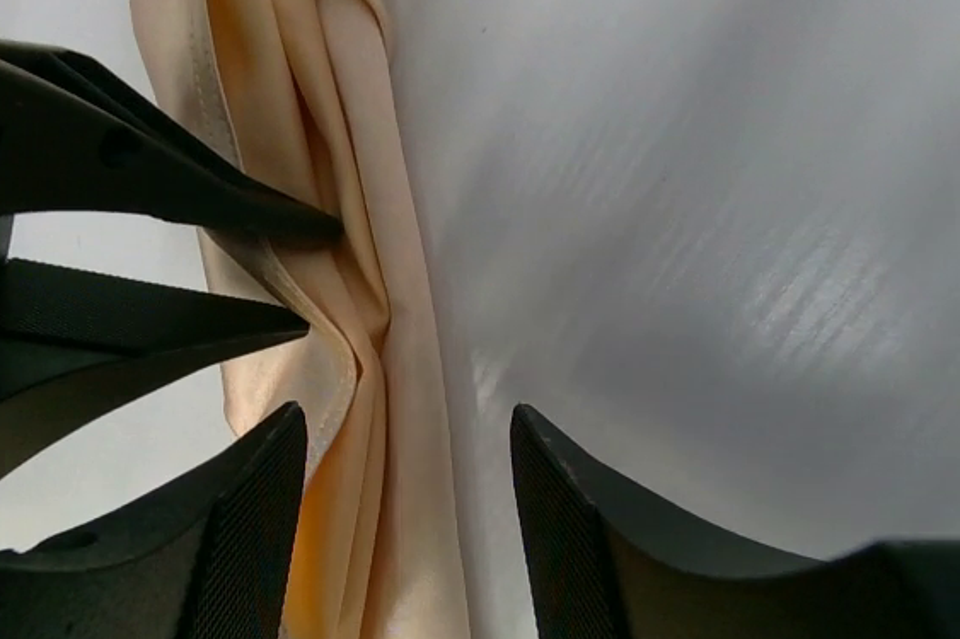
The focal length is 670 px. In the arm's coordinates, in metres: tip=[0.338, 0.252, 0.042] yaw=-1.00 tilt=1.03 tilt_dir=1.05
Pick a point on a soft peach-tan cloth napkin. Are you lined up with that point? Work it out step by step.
Soft peach-tan cloth napkin: pixel (261, 26)
Spot straight below the gripper: (472, 409)
Gap right in the picture ≈ -0.045 m
Gap up in the picture ≈ 0.098 m
Picture right, in the arm's axes = (cos(yaw), sin(yaw)) = (cos(-1.00), sin(-1.00)) = (0.540, -0.841)
Picture up, in the arm's axes = (-sin(yaw), cos(yaw)) = (0.841, 0.540)
Move = gap right × picture right + gap up × picture up = -0.045 × (0.540, -0.841) + 0.098 × (0.841, 0.540) = (0.058, 0.091) m
Target = tip + move = (0.338, 0.252) + (0.058, 0.091) = (0.396, 0.343) m
Distance to move = √(0.058² + 0.091²) = 0.108 m
Lined up (within 0.02 m)? 0.108 ≥ 0.02, so no
